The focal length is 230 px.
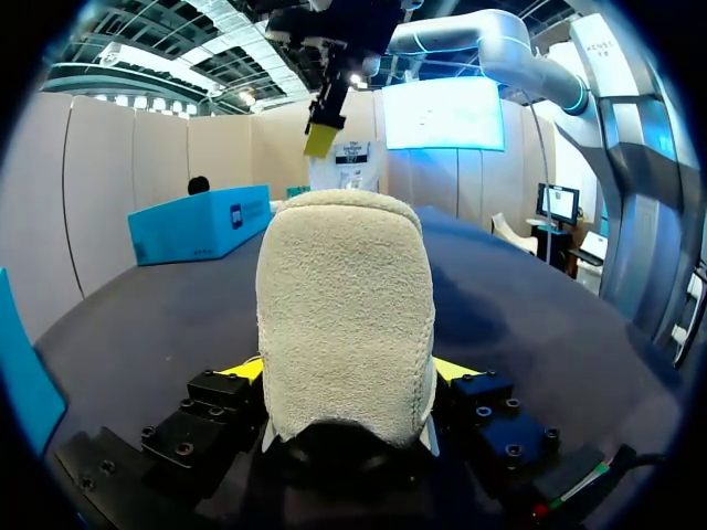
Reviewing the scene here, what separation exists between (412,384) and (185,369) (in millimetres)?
184

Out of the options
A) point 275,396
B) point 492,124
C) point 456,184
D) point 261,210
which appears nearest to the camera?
point 275,396

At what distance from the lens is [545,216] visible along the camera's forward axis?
1.959 m

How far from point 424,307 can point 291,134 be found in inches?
106.22

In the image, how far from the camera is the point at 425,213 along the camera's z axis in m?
0.834

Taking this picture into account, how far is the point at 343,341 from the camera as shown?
0.069 m

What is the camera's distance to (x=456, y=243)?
1.516 ft

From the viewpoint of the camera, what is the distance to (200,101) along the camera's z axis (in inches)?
141.48

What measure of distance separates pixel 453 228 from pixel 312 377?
63.5 centimetres

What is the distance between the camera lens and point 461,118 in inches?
55.43

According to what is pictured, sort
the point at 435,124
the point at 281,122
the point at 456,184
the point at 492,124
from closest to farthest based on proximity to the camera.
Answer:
the point at 492,124, the point at 435,124, the point at 456,184, the point at 281,122

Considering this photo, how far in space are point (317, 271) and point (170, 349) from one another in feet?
0.674

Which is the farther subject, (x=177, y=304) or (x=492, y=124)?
(x=492, y=124)

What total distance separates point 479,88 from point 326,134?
1864 mm

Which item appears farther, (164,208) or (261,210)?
(261,210)

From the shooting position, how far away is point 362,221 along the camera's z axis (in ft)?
0.232

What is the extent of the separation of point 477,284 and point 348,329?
0.268 metres

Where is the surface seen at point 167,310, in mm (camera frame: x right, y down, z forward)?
(-242, 53, 233)

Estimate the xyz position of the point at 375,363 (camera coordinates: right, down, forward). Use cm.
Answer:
(0.7, 2.9, 6.8)

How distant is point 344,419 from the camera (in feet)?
0.213

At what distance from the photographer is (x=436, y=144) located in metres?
1.615

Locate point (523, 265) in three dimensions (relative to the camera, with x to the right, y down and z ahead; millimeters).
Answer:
(301, -9, 332)

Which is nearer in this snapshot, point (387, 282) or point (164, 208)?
point (387, 282)
